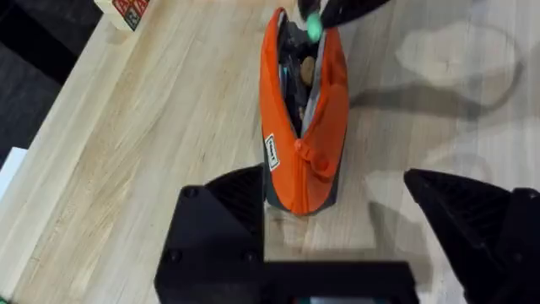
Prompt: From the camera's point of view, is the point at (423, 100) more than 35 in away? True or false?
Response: false

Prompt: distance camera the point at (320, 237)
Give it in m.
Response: Looks like 0.336 m.

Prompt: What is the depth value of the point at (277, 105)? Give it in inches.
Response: The camera is 11.4 in from the point at (277, 105).

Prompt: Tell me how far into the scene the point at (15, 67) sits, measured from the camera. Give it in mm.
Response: The camera is 1718 mm from the point at (15, 67).

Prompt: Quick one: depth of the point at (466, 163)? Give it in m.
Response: 0.340 m or so.

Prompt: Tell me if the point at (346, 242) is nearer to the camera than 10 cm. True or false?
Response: false

